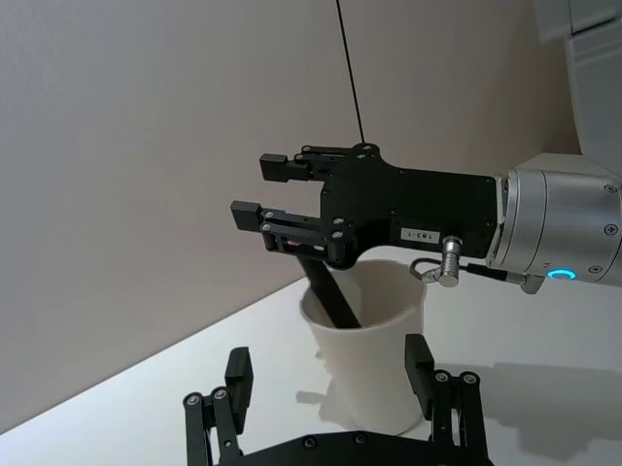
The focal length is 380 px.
What's the depth of pixel <486, 80> in this frame in metres? Number only. 0.625
dist pixel <121, 184> to pixel <320, 95> in metres? Number only. 0.255
In this picture, how far from the camera is pixel <320, 95> in metres? Number only. 0.480
Could you check which is nearer to the camera, pixel <243, 392> or pixel <220, 119>? pixel <243, 392>
Which one is closer up, pixel <121, 184> or pixel <499, 379>? pixel <499, 379>
How far is pixel <486, 80> away from pixel <220, 119> in metres? Number only. 0.454
Can you tell how far pixel <21, 228> is from the camera in metres? Number only. 0.349
